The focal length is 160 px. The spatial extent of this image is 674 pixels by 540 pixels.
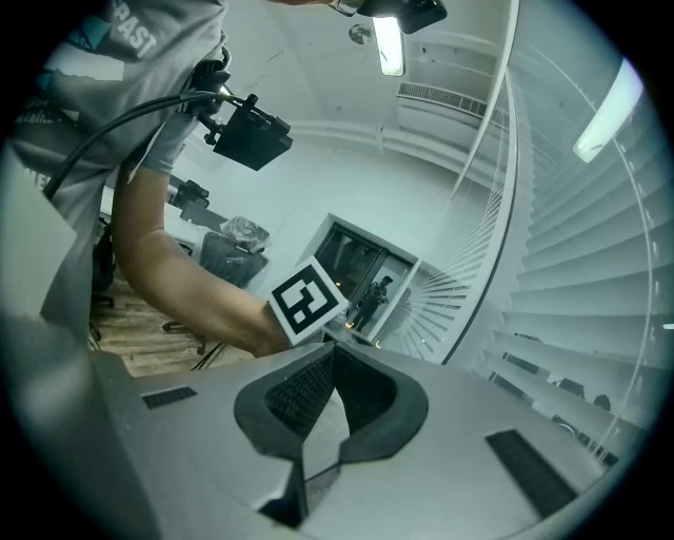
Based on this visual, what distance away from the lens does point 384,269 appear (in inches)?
79.32

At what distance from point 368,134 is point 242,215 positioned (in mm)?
2408

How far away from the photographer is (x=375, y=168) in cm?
197.2

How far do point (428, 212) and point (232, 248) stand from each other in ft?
6.482

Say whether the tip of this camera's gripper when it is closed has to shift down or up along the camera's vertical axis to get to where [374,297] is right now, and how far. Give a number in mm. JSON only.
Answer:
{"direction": "down", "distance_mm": 357}

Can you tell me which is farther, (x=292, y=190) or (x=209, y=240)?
(x=292, y=190)

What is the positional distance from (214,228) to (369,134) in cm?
239.7

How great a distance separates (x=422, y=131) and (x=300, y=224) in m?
1.937

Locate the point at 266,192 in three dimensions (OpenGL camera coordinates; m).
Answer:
(-1.221, 1.265, -2.486)

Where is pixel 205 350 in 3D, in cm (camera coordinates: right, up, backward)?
(-120.3, -78.1, -110.2)

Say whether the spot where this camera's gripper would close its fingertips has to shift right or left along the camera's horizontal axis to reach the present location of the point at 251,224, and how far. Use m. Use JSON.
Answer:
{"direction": "left", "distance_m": 0.592}

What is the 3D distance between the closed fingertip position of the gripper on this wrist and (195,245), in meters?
1.439

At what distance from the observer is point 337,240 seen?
222.5 centimetres

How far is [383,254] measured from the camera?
2.002m

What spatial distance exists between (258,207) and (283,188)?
0.549 metres

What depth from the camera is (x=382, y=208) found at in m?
1.833

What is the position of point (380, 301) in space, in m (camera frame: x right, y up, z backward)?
(0.542, -0.447, -1.923)

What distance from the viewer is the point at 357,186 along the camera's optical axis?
199.8 centimetres

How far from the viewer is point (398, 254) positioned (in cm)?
188.4

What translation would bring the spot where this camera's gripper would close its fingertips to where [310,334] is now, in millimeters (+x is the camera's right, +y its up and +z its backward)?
(-20, -16, -43)

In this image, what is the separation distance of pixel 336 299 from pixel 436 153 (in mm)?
2043

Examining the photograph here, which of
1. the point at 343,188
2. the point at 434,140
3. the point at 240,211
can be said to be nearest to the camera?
the point at 434,140

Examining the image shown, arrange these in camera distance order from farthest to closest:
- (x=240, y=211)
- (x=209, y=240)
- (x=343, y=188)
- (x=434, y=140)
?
(x=240, y=211)
(x=343, y=188)
(x=434, y=140)
(x=209, y=240)

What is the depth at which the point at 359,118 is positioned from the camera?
5.839 ft

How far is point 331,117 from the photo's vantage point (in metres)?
2.046

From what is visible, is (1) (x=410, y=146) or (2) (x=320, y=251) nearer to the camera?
(1) (x=410, y=146)
